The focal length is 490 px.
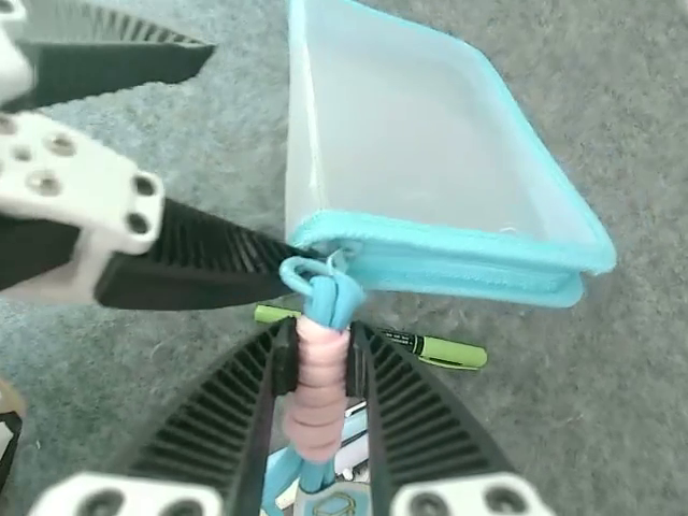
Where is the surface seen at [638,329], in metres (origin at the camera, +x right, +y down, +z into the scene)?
(0.197, 0.050, 0.322)

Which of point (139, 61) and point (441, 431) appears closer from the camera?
point (441, 431)

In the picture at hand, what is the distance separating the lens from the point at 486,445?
87mm

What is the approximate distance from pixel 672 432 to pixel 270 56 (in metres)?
0.359

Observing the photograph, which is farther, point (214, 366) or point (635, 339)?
point (635, 339)

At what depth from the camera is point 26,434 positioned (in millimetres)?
268

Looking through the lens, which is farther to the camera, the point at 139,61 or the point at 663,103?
the point at 663,103

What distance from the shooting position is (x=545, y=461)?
0.300m

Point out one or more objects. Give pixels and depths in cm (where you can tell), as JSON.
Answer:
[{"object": "pink ribbed grip", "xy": [317, 376], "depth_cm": 13.0}, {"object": "green marker", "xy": [430, 346], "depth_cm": 29.4}, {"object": "translucent pouch", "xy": [409, 141]}]

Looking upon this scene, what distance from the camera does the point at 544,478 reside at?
0.298 m

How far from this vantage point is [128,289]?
11.2 centimetres

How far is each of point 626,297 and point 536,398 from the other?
0.093 meters

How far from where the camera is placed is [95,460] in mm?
270

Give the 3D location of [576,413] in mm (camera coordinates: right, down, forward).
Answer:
(149, 101, 307)

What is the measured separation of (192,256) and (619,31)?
0.379m

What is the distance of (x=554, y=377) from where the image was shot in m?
0.309

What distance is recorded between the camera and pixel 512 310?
31.4cm

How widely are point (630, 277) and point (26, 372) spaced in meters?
0.377
